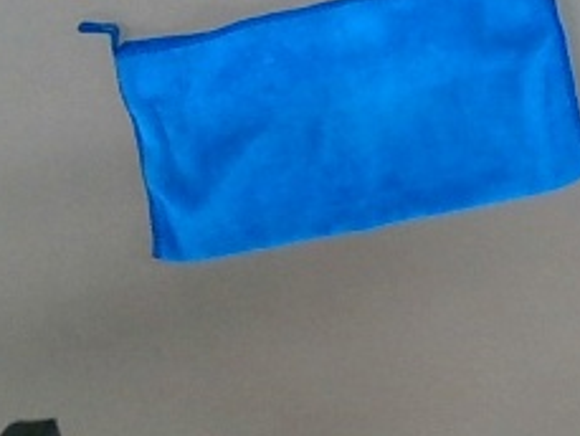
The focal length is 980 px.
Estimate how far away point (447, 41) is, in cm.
62.2
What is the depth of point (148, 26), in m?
0.63
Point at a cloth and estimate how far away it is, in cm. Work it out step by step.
Pixel: (388, 105)
Edge pixels: (139, 142), (567, 61)
Size in the image = √((567 − 139)² + (142 − 61)²) = 436 px
Actual size ≈ 28.0 cm
Distance from the camera = focal length × actual size ÷ size in the image = 980 × 28.0 ÷ 436 = 62.9 cm
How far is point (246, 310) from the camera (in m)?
0.65
